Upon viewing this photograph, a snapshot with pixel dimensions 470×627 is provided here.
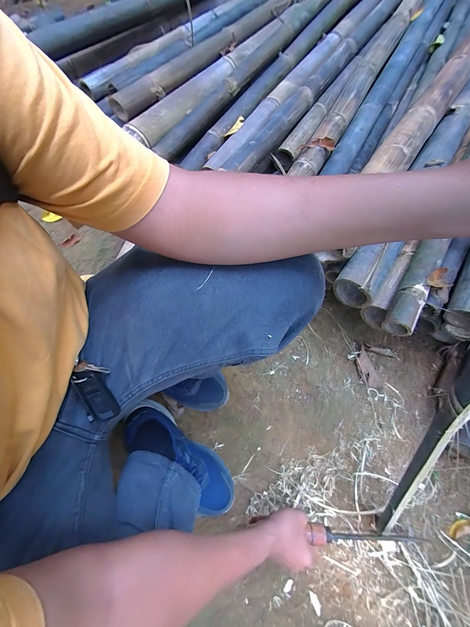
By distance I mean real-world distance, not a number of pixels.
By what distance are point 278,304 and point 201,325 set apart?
8.9 centimetres

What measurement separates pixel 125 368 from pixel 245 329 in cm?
16.8

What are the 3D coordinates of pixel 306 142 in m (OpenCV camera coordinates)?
(0.233, -0.558, 0.794)

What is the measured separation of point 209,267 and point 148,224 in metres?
0.076

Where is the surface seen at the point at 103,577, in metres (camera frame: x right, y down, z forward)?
(-0.118, 0.237, 0.219)

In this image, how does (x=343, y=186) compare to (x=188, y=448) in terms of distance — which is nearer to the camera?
(x=343, y=186)

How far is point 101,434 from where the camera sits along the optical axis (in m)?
0.346

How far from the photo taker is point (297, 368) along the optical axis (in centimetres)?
65.0

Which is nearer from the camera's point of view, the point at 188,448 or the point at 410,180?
the point at 410,180

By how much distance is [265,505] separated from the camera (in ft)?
1.755

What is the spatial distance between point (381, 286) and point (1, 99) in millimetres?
630

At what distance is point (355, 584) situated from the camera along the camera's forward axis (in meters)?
0.495

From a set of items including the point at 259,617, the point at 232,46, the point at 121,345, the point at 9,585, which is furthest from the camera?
the point at 232,46

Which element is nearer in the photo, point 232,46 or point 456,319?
point 456,319

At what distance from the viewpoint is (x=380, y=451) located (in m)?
0.579

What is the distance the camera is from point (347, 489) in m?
0.557

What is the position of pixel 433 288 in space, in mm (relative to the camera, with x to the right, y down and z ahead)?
(420, -52, 514)

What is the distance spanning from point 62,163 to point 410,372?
2.620 ft

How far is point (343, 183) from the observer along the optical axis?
194 millimetres

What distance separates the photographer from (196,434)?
1.928 feet

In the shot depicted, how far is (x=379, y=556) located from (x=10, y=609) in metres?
0.644

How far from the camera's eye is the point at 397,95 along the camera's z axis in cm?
90.4

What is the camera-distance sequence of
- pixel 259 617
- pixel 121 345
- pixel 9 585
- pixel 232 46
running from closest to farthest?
pixel 9 585
pixel 121 345
pixel 259 617
pixel 232 46
